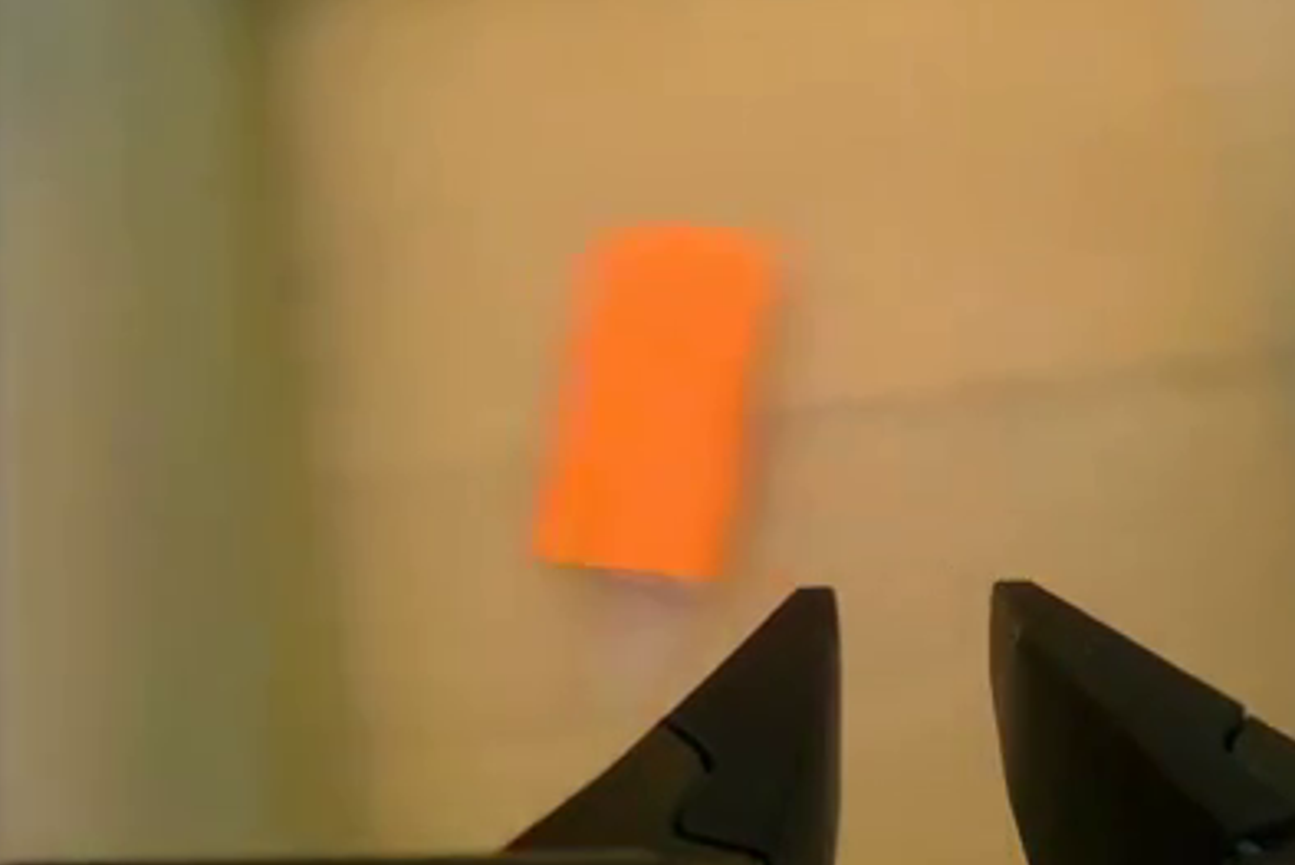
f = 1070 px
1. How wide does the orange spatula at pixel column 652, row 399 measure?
approx. 3.4 centimeters
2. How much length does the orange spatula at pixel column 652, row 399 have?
approx. 6.1 centimeters
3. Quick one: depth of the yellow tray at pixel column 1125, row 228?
approx. 18.7 centimeters
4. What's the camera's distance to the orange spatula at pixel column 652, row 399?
approx. 17.4 centimeters
